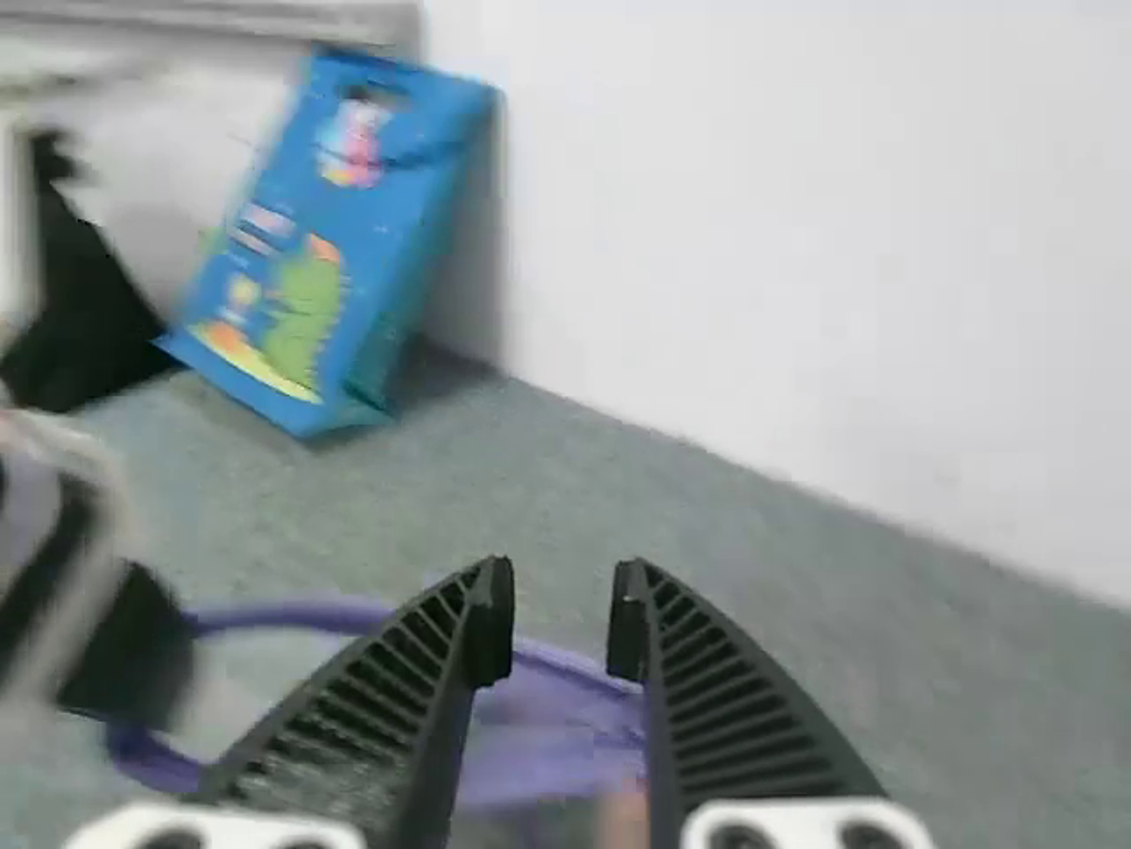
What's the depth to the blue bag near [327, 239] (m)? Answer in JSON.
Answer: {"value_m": 0.552}
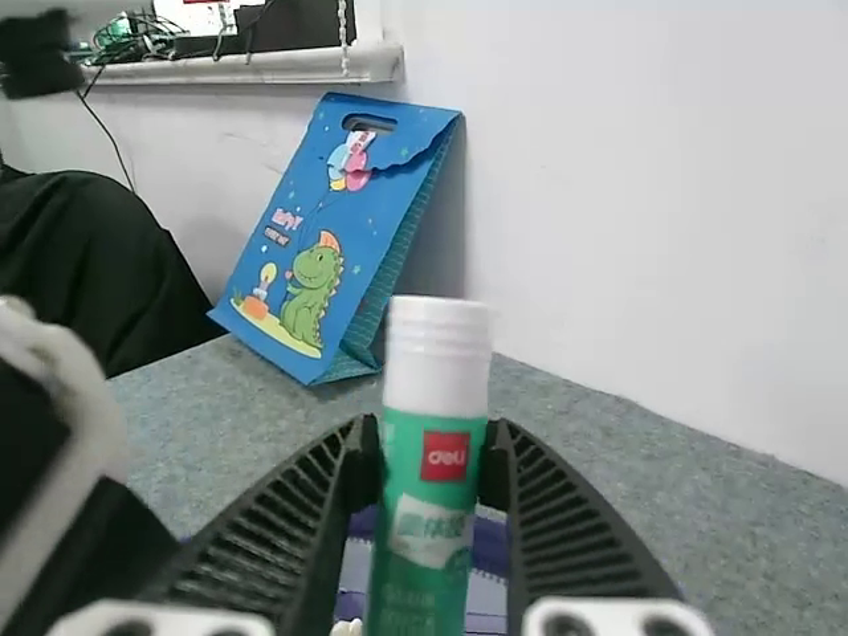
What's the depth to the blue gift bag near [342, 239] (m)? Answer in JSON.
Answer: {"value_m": 0.525}
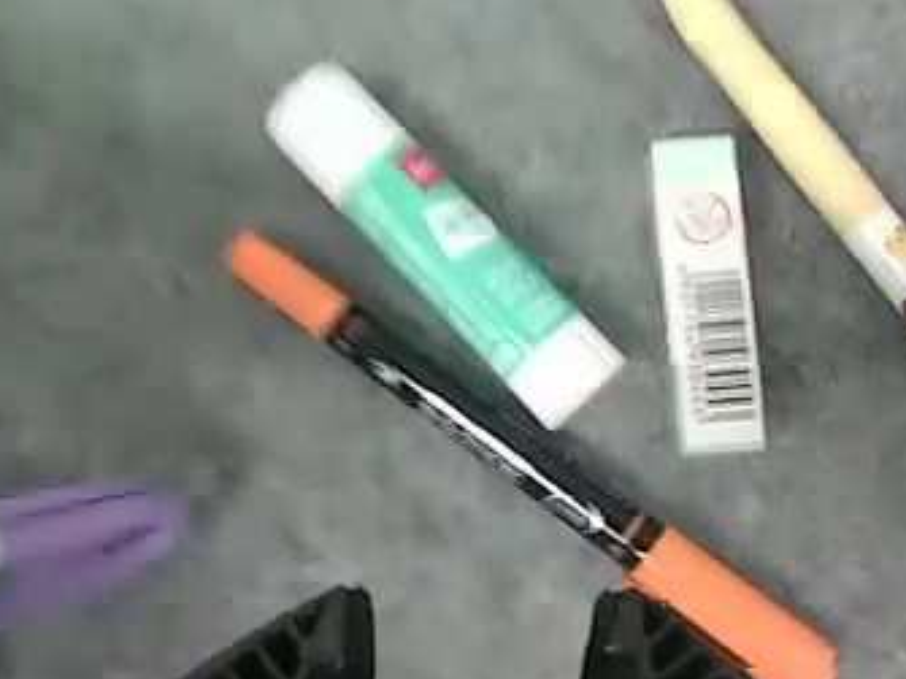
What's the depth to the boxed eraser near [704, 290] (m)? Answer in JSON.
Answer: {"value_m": 0.224}
